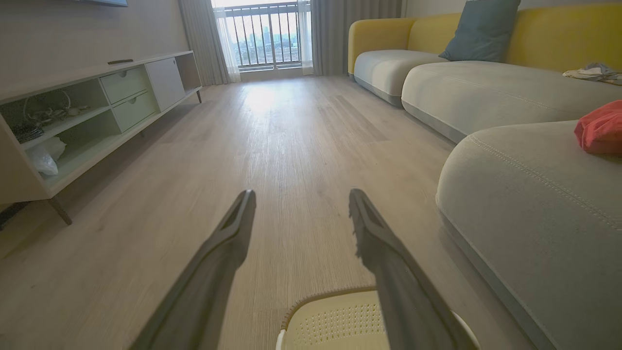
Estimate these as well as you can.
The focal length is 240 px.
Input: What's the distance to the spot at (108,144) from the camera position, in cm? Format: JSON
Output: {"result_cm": 112.5}
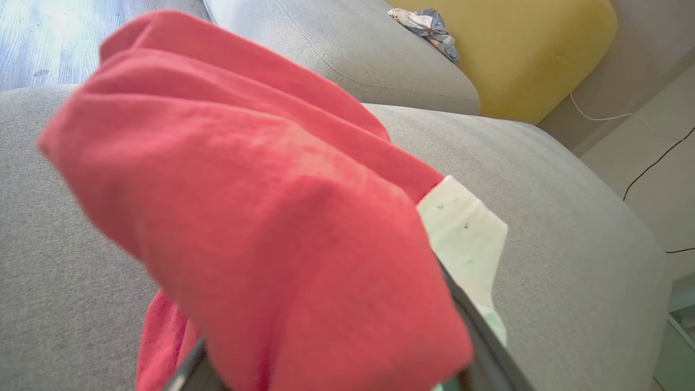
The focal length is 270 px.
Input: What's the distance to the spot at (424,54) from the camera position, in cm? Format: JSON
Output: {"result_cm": 66.8}
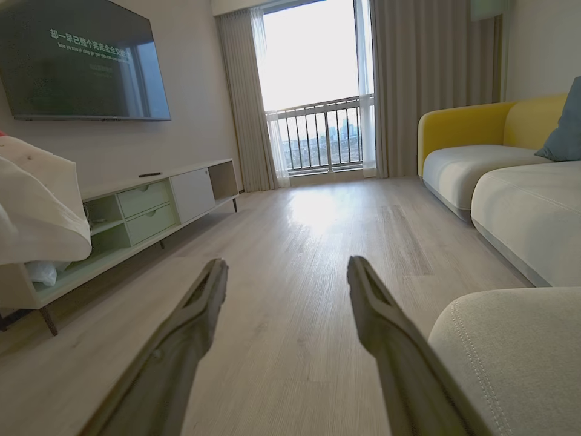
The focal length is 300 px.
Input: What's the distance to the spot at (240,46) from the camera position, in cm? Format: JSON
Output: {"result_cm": 343.8}
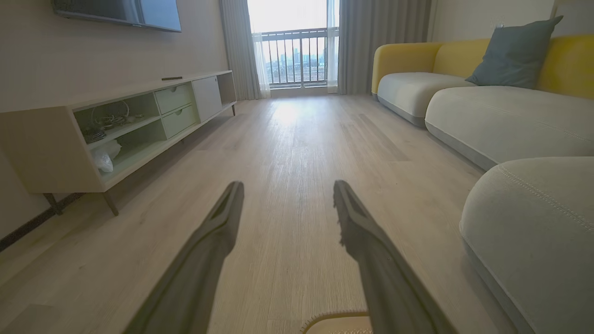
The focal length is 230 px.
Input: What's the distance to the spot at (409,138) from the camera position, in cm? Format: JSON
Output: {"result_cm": 165.1}
